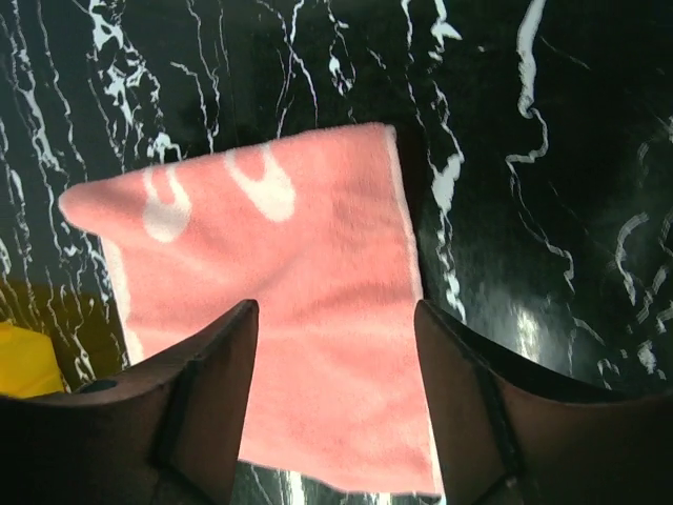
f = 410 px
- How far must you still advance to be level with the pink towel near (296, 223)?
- Roughly 8.7 centimetres.
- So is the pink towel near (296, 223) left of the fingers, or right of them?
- Left, as far as I can tell.
